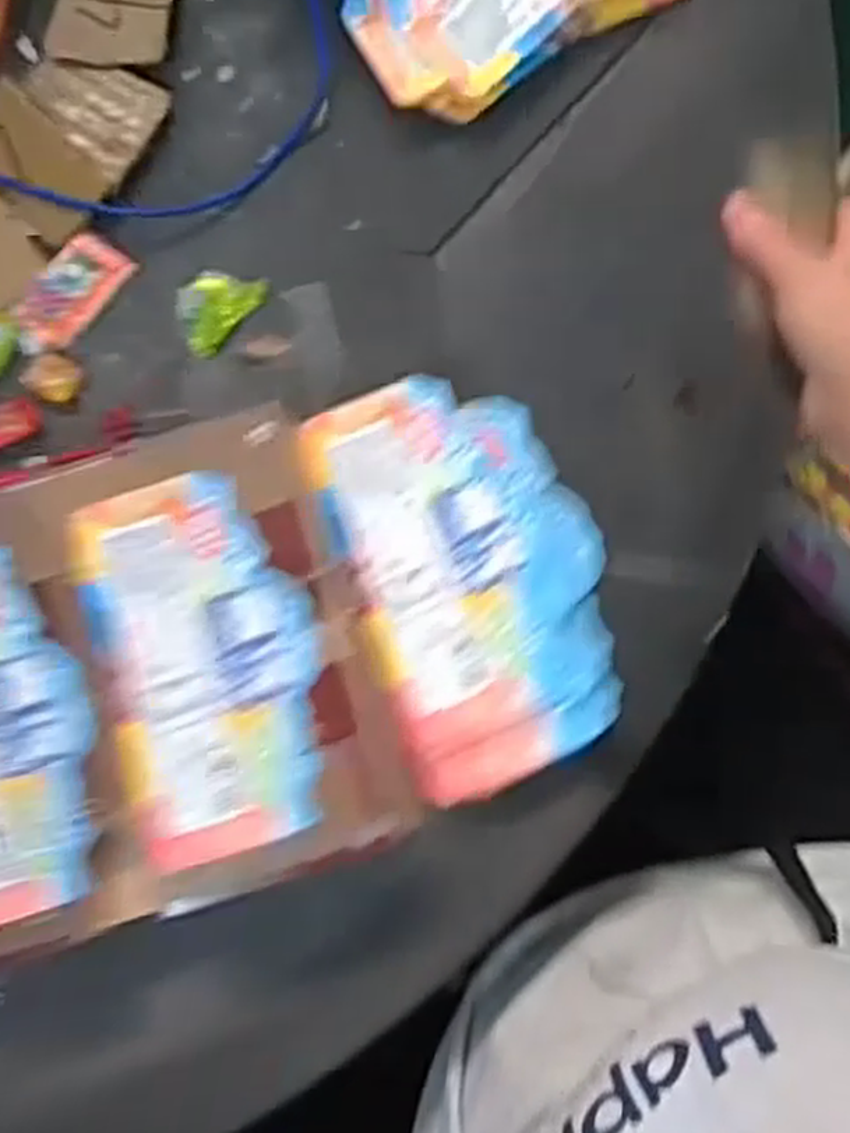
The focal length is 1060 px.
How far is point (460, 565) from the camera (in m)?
0.44
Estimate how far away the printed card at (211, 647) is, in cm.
40.9
